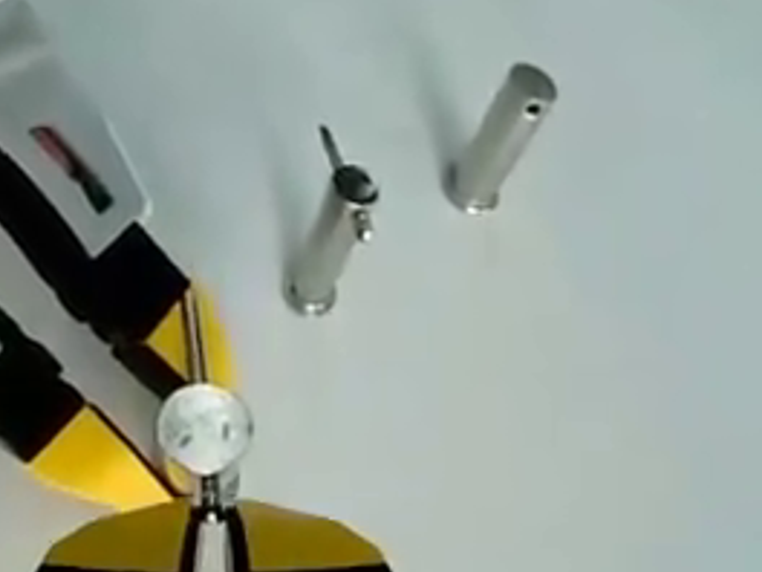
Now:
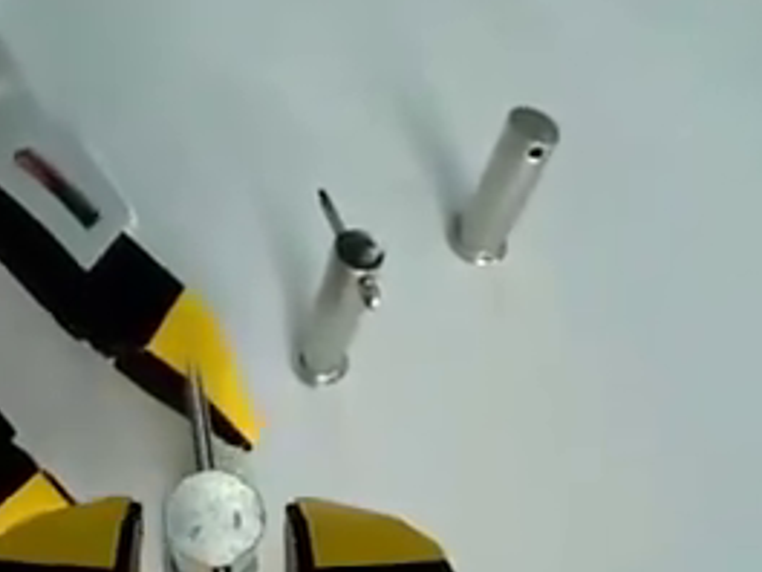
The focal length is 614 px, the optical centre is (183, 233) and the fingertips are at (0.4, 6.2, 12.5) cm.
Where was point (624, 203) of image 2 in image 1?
[618, 168]
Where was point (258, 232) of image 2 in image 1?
[258, 164]
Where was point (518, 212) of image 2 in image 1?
[512, 164]
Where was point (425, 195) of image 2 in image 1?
[423, 142]
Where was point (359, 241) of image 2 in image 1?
[355, 176]
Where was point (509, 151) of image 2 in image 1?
[507, 105]
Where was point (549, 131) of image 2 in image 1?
[547, 89]
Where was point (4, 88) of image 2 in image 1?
[31, 57]
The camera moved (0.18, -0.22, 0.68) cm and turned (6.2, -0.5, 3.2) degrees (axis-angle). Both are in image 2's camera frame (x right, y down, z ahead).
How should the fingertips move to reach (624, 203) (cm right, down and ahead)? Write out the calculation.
Same point in image 1: (618, 168)
Lens distortion: too large to triangulate
Depth by eye ≈ 24.6 cm
Right of the camera ≈ 21.8 cm
Down from the camera ≈ -1.5 cm
Offset = (right, down, depth) − fingertips = (21.8, -1.5, 24.6) − (0.4, 6.2, 12.5) = (21.4, -7.7, 12.1) cm
Would closing now pinch that exact spot? no
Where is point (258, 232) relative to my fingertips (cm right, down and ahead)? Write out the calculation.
Same point in image 1: (258, 164)
Lens distortion: small
With the camera's turn undone = (258, 164) rotated by (-6.2, 0.5, -3.2) degrees = (261, 226)
Disparity in y = 226 − 232 = -6 px, too small to triangulate
Depth by eye ≈ 23.7 cm
Right of the camera = (x − centre x) × depth ÷ focal length = (258 − 183) × 23.7 ÷ 614 = 2.9 cm
Down from the camera = (y − centre y) × depth ÷ focal length = (232 − 233) × 23.7 ÷ 614 = 0.0 cm
Offset = (right, down, depth) − fingertips = (2.9, 0.0, 23.7) − (0.4, 6.2, 12.5) = (2.5, -6.2, 11.2) cm
Would closing now pinch that exact spot? no
